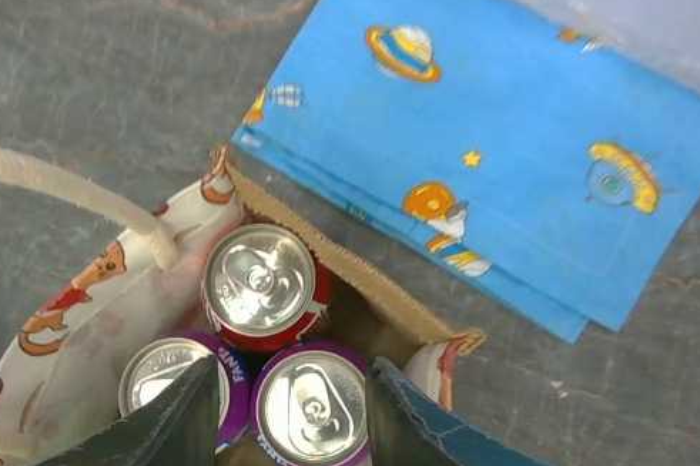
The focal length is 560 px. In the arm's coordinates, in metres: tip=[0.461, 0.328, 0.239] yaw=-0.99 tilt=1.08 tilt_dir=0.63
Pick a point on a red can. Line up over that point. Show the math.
Red can: at (260, 285)
Spot straight below the gripper: (314, 392)
Offset right in the picture ≈ -0.025 m
Offset up in the picture ≈ 0.050 m
Picture right, in the arm's axes = (cos(yaw), sin(yaw)) = (cos(-0.99), sin(-0.99)) = (0.549, -0.836)
Picture up, in the arm's axes = (-sin(yaw), cos(yaw)) = (0.836, 0.549)
Move = offset right * picture right + offset up * picture up = -0.025 * (0.549, -0.836) + 0.050 * (0.836, 0.549) = (0.028, 0.048) m
Goal = tip + move = (0.461, 0.328) + (0.028, 0.048) = (0.489, 0.376) m
Length of the move = sqrt(0.028^2 + 0.048^2) = 0.056 m
Lined up already (within 0.02 m)? 0.056 >= 0.02, so no
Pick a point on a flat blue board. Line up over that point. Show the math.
Flat blue board: at (498, 154)
Spot straight below the gripper: (314, 392)
Offset right in the picture ≈ 0.116 m
Offset up in the picture ≈ 0.159 m
Picture right, in the arm's axes = (cos(yaw), sin(yaw)) = (cos(-0.99), sin(-0.99)) = (0.549, -0.836)
Picture up, in the arm's axes = (-sin(yaw), cos(yaw)) = (0.836, 0.549)
Move = offset right * picture right + offset up * picture up = 0.116 * (0.549, -0.836) + 0.159 * (0.836, 0.549) = (0.197, -0.010) m
Goal = tip + move = (0.461, 0.328) + (0.197, -0.010) = (0.658, 0.318) m
Length of the move = sqrt(0.197^2 + (-0.010)^2) = 0.197 m
Lined up already (within 0.02 m)? 0.197 >= 0.02, so no
